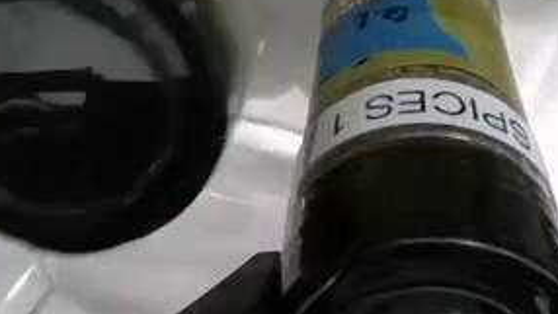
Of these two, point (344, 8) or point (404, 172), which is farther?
point (344, 8)

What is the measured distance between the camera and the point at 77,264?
0.713 ft

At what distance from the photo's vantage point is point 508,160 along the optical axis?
0.090 meters

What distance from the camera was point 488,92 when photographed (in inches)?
4.03

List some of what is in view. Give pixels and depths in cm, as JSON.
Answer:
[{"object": "black-capped jar", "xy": [424, 215], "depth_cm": 8.0}]

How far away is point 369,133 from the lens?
9.6 cm

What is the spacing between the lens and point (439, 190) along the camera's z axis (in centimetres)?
8.3

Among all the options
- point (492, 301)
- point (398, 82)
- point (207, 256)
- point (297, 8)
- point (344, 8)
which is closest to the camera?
point (492, 301)

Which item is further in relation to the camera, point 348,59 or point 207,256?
point 207,256

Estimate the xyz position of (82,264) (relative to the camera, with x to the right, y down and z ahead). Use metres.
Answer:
(-0.064, 0.036, 0.217)

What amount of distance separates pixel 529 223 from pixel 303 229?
32 millimetres

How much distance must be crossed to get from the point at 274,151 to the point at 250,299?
121mm

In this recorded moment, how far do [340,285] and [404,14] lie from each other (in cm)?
6.2

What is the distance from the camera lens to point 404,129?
9.3 cm

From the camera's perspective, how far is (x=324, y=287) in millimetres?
81

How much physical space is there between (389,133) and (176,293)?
145 millimetres

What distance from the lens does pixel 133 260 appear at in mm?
216

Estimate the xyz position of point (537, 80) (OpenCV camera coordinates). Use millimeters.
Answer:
(82, -24, 193)
